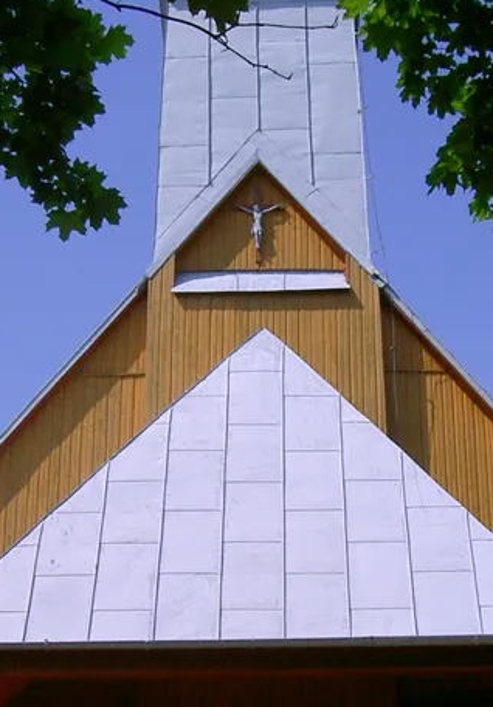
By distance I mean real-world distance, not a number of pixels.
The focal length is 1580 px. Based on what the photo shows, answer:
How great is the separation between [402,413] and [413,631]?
5.65m

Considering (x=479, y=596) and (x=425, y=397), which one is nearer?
(x=479, y=596)

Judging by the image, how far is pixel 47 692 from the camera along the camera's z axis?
14882 millimetres

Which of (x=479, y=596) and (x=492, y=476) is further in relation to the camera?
(x=492, y=476)

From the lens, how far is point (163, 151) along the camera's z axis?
63.9ft

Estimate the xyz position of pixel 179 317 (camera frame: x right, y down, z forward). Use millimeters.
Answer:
(-740, -395, 17371)

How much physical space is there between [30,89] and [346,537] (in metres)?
6.38

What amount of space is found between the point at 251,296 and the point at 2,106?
1035 cm

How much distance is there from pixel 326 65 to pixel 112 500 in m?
8.82

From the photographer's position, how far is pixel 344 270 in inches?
694

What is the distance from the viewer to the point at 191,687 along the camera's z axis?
15.2m

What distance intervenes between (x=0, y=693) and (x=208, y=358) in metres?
4.54

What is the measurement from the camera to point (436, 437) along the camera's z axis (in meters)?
16.9

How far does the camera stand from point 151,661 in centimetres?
1201

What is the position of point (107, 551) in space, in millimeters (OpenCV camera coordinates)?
(-1123, 1598, 12671)

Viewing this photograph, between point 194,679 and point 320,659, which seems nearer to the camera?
point 320,659

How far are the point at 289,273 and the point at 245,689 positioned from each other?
4.88 meters

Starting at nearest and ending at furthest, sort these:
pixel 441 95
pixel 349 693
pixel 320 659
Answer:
pixel 441 95, pixel 320 659, pixel 349 693

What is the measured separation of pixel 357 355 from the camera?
1717 cm

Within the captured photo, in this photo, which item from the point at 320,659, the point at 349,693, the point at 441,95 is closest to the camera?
the point at 441,95

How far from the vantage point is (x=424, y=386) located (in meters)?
17.2

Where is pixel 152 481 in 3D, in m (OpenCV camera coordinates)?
(-0.81, 1.10, 13.48)

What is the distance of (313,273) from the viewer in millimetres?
17647
